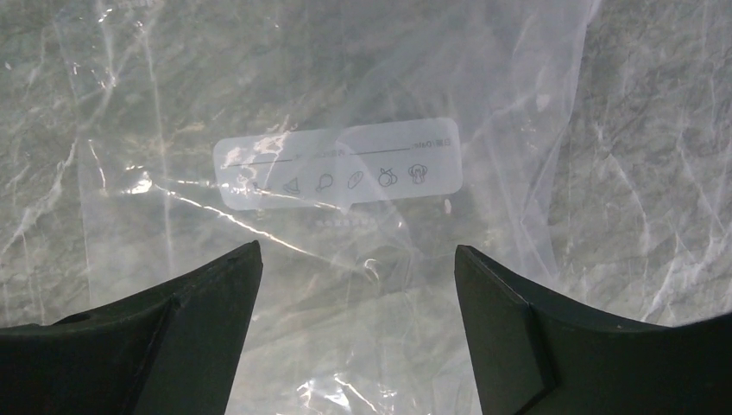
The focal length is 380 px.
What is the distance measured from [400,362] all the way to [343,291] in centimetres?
5.8

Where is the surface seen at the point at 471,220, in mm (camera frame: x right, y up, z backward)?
(56, -8, -210)

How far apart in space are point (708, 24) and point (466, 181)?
147 millimetres

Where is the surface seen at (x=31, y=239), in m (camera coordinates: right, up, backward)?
(-0.190, -0.019, -0.206)

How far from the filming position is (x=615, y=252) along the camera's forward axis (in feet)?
0.712

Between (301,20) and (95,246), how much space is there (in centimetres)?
16.8

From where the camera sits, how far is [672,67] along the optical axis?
0.196 metres

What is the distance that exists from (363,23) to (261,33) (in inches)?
2.04

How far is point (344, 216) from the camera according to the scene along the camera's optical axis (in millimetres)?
207

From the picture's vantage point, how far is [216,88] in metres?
0.192

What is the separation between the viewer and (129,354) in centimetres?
6.8

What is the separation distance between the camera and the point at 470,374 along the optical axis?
231 mm

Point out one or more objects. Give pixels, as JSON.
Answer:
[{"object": "clear zip-top bag", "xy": [345, 104]}]

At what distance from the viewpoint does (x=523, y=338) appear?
8.1 centimetres

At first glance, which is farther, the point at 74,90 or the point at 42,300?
the point at 42,300

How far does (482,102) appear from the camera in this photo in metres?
0.197
